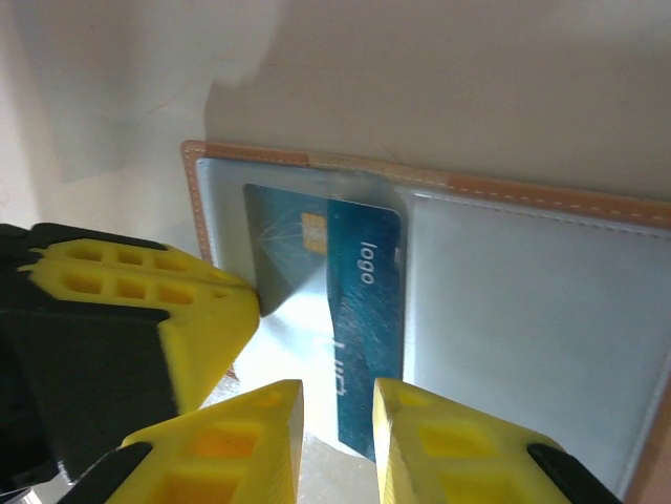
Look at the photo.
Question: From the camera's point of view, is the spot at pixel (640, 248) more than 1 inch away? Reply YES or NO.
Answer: YES

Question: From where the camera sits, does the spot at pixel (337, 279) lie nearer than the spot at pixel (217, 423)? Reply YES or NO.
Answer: NO

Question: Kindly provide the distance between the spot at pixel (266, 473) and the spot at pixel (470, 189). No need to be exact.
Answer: 3 inches

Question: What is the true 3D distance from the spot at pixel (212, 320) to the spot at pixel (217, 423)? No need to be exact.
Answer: 2 inches

